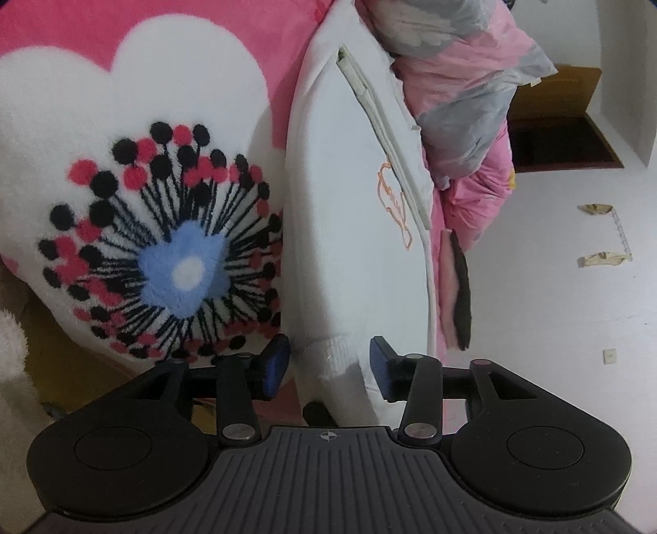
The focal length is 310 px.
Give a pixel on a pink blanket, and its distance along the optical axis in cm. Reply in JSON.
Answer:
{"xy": [122, 156], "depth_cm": 8.5}

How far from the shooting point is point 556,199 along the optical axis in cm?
165.4

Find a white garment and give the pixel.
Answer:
(353, 230)

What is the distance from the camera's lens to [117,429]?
51 millimetres

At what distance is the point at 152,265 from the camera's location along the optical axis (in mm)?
106

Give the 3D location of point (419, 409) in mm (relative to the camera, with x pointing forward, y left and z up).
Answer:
(69, -22, -35)

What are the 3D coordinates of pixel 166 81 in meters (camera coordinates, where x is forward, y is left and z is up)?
(0.095, 0.067, 0.076)

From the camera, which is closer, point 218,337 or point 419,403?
point 419,403

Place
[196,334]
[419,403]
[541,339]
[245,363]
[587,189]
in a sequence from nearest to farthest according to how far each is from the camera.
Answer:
[419,403] → [245,363] → [196,334] → [541,339] → [587,189]

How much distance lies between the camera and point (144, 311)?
0.364 ft

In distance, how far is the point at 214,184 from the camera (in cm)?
12.4

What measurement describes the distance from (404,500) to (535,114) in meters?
3.023

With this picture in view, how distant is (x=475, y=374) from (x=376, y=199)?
0.258 m

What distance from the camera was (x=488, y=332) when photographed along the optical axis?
4.931 feet

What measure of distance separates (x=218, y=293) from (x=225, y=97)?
95 millimetres

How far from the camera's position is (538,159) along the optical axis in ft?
6.429

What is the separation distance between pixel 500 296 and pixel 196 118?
5.899 ft

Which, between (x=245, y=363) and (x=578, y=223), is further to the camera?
(x=578, y=223)

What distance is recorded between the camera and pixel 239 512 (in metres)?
0.038
